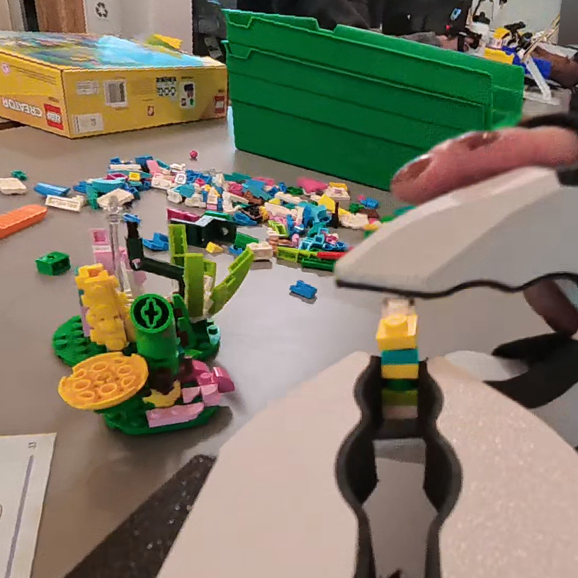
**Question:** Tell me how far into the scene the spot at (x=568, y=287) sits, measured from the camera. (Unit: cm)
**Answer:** 17.6 centimeters

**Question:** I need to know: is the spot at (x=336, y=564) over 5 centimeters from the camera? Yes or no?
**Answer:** yes

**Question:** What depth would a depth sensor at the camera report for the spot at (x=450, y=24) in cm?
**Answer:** 169.4 centimeters

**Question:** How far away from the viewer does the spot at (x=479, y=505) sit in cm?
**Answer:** 7.7 centimeters

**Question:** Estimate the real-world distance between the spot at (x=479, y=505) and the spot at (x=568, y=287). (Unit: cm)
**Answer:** 12.3 centimeters

